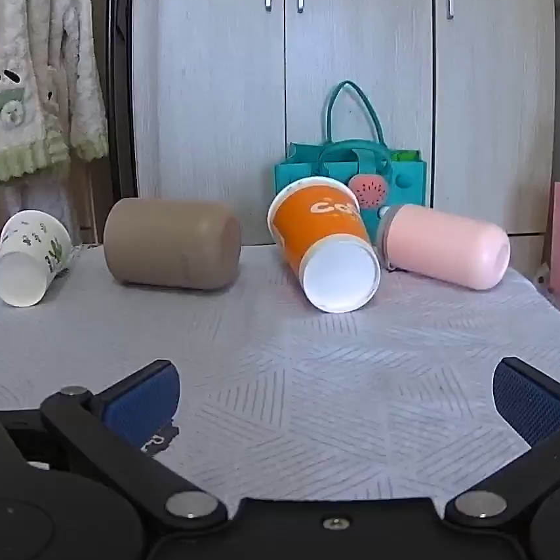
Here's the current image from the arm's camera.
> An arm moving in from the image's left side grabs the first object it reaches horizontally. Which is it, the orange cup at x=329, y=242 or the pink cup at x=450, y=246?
The orange cup
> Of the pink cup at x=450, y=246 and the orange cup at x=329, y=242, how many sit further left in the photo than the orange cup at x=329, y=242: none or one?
None
